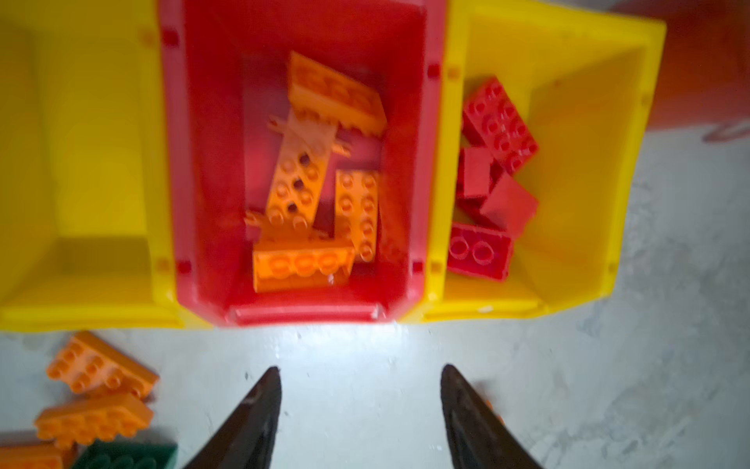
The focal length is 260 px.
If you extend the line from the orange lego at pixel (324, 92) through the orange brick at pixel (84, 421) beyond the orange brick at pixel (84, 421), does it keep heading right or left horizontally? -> Left
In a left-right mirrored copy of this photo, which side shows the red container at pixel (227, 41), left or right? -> Right
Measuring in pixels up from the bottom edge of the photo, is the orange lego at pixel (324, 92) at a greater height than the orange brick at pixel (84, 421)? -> Yes
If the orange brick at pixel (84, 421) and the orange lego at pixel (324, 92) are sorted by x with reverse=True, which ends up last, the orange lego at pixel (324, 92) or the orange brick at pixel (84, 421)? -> The orange brick
